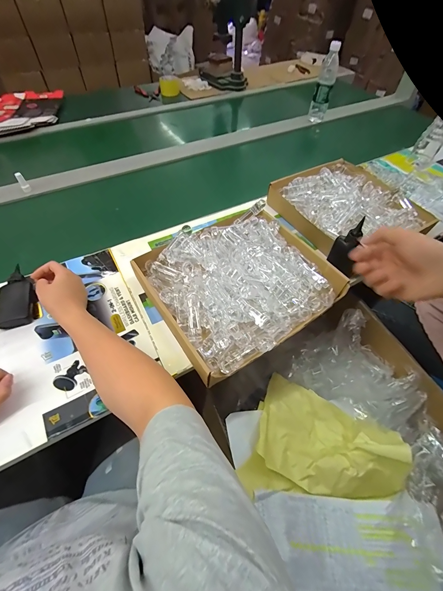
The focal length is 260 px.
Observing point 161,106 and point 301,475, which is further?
point 161,106

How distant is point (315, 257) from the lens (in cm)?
53.0

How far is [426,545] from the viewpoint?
15.17 inches

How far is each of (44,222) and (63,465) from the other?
684 millimetres

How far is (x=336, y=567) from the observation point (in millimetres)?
372

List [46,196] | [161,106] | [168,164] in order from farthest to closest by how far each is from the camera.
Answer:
[161,106]
[168,164]
[46,196]

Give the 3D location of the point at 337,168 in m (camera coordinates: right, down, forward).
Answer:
(0.312, -0.342, 0.711)

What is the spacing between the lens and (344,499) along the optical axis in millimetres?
432

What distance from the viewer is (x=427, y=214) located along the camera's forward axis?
0.62m

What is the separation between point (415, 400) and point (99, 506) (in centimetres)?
61.4

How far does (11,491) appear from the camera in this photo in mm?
464

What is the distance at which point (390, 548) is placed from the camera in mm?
380

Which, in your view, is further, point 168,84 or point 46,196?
point 168,84

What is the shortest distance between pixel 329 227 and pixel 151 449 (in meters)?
0.56

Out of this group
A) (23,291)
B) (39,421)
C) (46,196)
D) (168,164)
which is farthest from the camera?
(168,164)

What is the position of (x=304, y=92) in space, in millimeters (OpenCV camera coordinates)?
(406, -997, 1300)

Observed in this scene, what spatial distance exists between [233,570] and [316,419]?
427 mm

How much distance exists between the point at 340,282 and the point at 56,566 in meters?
0.52

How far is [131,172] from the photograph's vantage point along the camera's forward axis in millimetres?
823

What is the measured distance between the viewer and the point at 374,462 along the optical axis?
44.3 cm

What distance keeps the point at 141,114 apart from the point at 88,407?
1.19m

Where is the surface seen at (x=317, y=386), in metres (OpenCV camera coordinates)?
(0.219, 0.206, 0.601)

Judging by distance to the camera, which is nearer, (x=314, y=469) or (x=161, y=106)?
(x=314, y=469)
